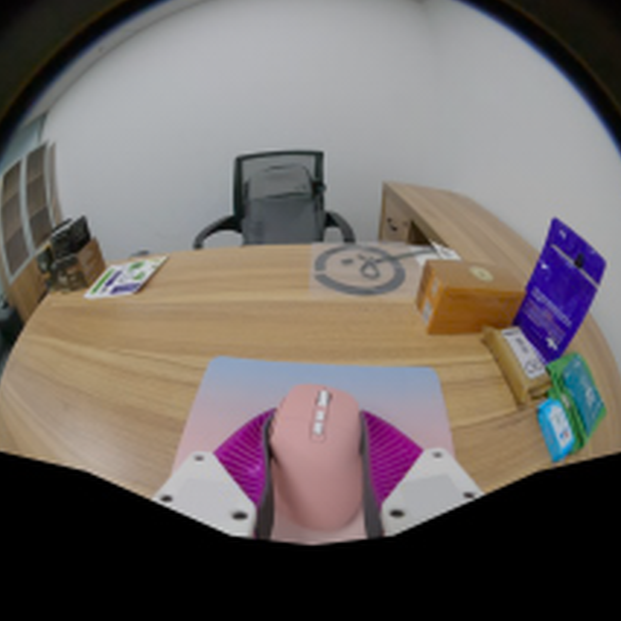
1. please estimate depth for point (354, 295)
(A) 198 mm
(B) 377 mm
(B)
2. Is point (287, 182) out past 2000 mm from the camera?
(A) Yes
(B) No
(B)
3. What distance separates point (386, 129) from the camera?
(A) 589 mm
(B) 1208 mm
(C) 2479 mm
(B)
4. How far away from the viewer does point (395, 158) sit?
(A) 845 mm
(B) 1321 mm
(B)
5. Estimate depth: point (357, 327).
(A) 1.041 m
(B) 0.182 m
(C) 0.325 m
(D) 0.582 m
(C)
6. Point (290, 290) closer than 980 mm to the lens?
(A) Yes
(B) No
(A)
